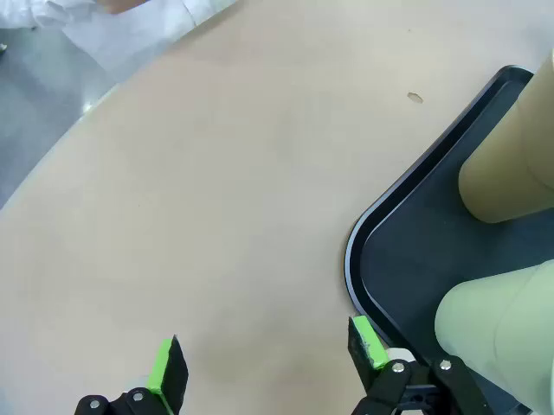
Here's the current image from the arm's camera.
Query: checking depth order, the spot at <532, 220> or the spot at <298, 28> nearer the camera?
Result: the spot at <532, 220>
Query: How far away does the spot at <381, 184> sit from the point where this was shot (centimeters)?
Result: 23.8 cm
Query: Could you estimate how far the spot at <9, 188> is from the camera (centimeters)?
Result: 26.5 cm
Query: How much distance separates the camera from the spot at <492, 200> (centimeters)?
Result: 18.8 cm
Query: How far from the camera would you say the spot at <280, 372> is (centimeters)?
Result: 21.4 cm
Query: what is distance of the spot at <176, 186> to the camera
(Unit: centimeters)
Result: 24.9 cm
